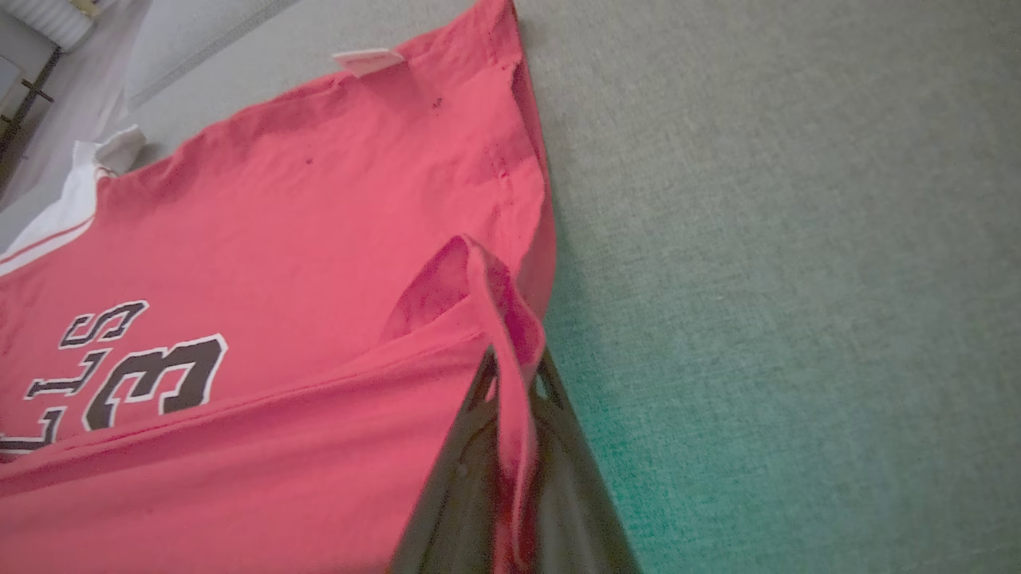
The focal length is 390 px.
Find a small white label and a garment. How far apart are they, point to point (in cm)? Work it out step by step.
Small white label: pixel (363, 62), depth ≈ 19.8 cm
Garment: pixel (260, 312), depth ≈ 17.1 cm
Gap in the image plane ≈ 13.3 cm
Depth gap = 19.8 − 17.1 = 2.7 cm
Distance = √(gap in the image plane² + depth gap²) = √(13.3² + 2.7²) = 13.6 cm
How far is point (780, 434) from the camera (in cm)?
11.6
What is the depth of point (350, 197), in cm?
18.4
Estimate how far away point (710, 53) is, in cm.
15.8
